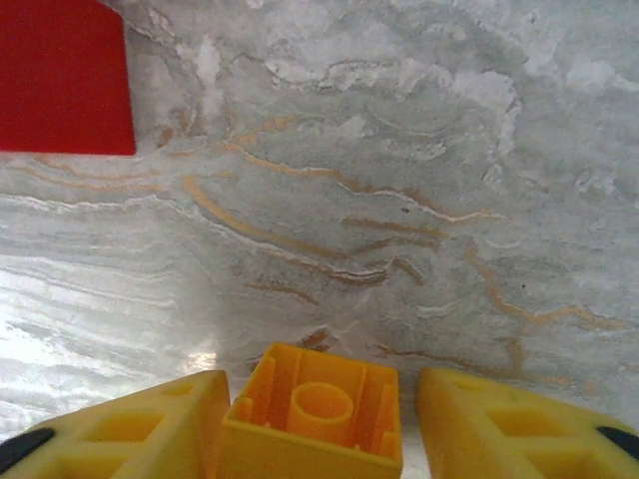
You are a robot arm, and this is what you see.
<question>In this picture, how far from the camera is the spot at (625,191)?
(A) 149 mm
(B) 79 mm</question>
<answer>(B)</answer>
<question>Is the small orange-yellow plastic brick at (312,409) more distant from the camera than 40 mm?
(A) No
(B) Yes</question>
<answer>(B)</answer>
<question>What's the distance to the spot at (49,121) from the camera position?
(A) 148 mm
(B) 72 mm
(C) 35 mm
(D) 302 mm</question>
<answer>(B)</answer>
